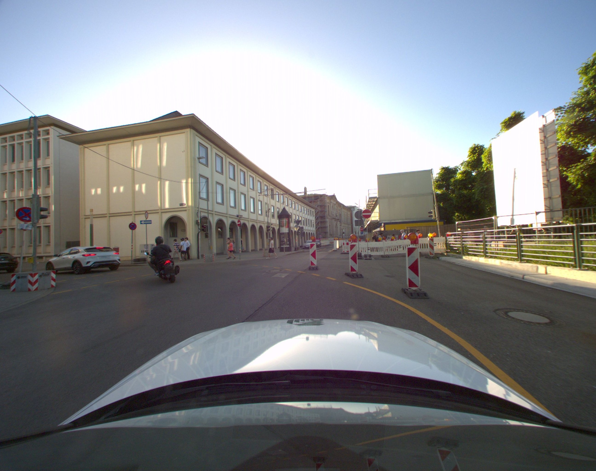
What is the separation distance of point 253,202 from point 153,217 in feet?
44.6

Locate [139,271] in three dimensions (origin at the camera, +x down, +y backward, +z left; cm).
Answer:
(191, -1140, 832)

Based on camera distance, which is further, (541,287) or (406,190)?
(406,190)

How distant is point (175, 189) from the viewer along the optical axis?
19.1 meters

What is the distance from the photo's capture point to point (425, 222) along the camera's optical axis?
23171mm

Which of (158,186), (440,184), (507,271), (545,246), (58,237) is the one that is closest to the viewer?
(507,271)

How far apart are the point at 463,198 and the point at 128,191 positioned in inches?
1287

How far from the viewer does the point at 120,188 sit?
20.2 m

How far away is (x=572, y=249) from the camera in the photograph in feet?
24.0

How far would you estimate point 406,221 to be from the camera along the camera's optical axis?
28.3m

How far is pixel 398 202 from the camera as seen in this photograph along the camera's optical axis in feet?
85.4

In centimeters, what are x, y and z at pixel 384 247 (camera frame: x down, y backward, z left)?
(92, -1560, -576)

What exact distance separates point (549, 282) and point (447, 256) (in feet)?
23.3

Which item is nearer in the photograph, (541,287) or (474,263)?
(541,287)

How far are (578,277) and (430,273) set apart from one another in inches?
139

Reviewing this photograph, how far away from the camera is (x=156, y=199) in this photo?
19.4m

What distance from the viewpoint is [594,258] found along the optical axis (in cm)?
661

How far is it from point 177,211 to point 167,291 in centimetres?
1439

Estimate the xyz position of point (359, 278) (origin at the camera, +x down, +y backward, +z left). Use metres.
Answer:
(1.53, -7.82, -2.01)

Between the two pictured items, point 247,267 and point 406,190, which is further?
point 406,190

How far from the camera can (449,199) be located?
29.2m

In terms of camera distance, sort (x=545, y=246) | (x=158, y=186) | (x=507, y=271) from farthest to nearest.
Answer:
(x=158, y=186)
(x=545, y=246)
(x=507, y=271)

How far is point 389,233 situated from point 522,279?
1356 cm
